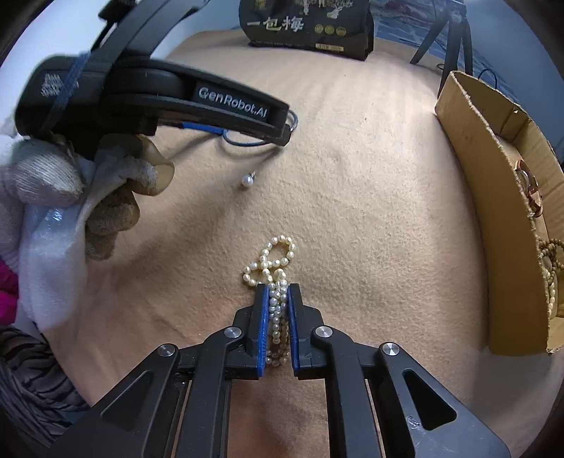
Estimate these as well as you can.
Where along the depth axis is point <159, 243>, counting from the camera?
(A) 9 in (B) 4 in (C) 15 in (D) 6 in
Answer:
D
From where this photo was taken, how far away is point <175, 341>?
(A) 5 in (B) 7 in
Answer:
A
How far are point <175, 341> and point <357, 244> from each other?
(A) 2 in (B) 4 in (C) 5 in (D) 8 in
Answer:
C
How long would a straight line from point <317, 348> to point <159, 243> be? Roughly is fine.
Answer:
5 in
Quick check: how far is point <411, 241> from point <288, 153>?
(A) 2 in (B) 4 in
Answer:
B
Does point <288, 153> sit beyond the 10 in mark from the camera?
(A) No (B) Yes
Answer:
A
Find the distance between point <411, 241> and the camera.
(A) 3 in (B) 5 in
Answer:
B
